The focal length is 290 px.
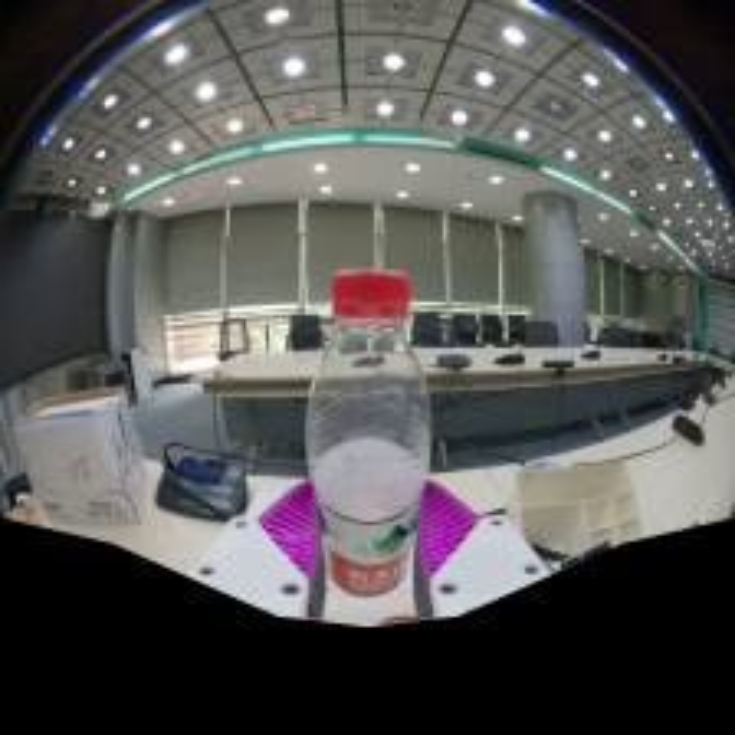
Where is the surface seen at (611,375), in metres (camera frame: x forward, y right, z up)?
(1.568, 1.841, -0.074)

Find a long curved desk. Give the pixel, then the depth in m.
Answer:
[493,388], 1.568 m

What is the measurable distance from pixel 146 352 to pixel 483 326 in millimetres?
5901

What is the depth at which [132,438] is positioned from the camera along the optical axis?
1.483 ft

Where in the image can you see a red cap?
(372,296)

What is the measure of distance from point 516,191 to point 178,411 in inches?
224.24

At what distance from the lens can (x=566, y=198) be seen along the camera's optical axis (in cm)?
294.3

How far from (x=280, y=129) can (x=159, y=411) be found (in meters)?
3.58

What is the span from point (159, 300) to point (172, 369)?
1305 mm

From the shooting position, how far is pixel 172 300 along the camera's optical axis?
4.21 metres

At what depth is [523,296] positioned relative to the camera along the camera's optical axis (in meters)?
5.55

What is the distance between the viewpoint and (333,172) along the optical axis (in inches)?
128.86

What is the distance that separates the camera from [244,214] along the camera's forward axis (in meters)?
4.19

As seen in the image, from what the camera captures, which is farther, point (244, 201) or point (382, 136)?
point (244, 201)

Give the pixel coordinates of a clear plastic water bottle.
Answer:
[369, 411]

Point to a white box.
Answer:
(73, 454)

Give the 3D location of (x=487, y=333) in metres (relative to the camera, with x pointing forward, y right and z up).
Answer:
(5.188, 2.275, 0.635)

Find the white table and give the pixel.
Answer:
[132, 543]

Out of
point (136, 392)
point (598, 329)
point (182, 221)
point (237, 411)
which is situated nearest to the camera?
point (237, 411)

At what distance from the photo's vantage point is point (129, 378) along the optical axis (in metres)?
2.90

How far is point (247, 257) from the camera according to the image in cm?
438.9

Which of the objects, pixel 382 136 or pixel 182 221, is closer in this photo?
pixel 382 136
